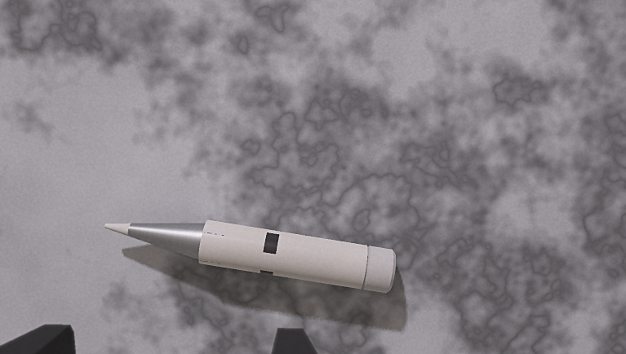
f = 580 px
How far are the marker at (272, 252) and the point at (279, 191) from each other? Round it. approximately 2 centimeters
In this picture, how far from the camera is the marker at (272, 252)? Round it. approximately 18 centimeters
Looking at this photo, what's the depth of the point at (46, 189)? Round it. approximately 19 centimeters
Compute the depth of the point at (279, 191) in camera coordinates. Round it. approximately 19 centimeters
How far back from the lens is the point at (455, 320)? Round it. approximately 20 centimeters
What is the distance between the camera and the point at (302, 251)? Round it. approximately 18 centimeters
